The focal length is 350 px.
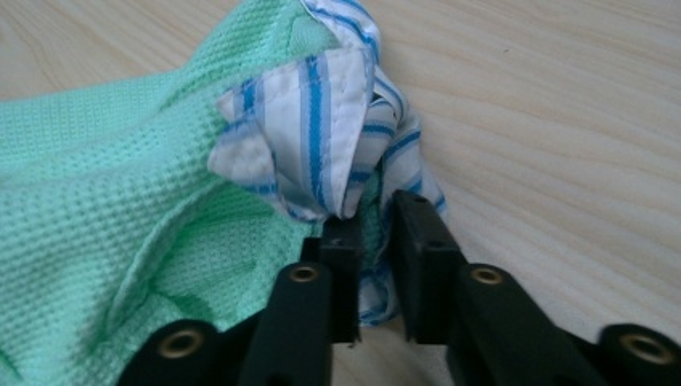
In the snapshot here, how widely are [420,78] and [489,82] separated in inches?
1.09

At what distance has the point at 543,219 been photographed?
0.379ft

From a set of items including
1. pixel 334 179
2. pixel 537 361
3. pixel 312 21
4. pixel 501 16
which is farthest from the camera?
pixel 501 16

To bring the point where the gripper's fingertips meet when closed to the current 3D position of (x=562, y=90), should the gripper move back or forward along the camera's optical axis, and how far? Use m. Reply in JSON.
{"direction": "forward", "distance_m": 0.024}

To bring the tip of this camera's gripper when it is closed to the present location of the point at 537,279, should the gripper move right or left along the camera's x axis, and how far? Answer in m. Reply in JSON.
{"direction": "right", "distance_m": 0.052}

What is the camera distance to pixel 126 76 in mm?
163

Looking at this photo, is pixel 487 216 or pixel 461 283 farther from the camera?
pixel 487 216

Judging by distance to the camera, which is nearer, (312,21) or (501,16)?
(312,21)

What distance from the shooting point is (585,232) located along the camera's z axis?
4.43 inches

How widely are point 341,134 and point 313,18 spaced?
0.226ft

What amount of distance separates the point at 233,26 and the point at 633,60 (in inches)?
6.33

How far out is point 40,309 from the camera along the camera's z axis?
0.282 feet

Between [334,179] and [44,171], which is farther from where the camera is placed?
[44,171]

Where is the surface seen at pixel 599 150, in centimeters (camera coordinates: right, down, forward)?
(9.3, -1.5, 12.4)

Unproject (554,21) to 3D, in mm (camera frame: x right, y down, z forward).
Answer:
(95, -75, 153)

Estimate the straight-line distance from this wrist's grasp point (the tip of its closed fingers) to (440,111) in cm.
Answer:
5.5

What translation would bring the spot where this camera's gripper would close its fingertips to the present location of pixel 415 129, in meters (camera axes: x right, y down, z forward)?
(0.018, -0.029, 0.013)

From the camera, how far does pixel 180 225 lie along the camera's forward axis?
9.6cm

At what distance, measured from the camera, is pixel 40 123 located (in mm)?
140

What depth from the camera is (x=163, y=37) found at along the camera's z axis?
0.565ft

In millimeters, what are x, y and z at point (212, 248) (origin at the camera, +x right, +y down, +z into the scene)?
(-35, 15, 97)

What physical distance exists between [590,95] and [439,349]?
0.112 metres

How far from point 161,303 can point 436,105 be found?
0.383ft

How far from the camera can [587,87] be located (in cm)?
13.6

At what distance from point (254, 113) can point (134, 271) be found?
2.01 inches

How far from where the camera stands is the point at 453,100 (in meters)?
0.139

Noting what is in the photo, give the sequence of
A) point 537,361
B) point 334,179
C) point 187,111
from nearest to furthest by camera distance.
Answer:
point 537,361
point 334,179
point 187,111
